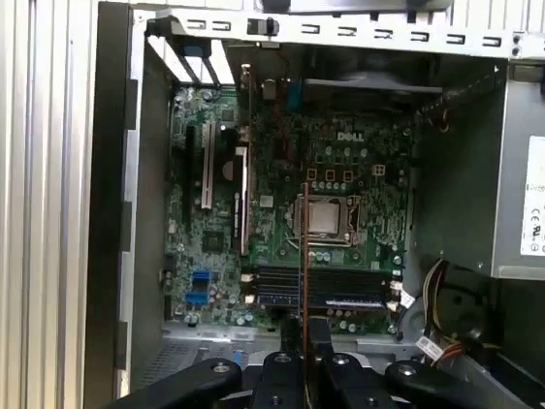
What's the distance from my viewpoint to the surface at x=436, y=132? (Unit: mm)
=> Approx. 356 millimeters
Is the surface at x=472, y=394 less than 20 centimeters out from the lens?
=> Yes
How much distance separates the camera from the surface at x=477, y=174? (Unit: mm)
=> Approx. 278 millimeters
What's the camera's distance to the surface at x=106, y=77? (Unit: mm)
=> Approx. 235 millimeters
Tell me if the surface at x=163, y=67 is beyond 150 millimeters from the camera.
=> Yes
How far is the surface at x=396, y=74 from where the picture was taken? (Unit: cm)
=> Approx. 25.2 centimeters
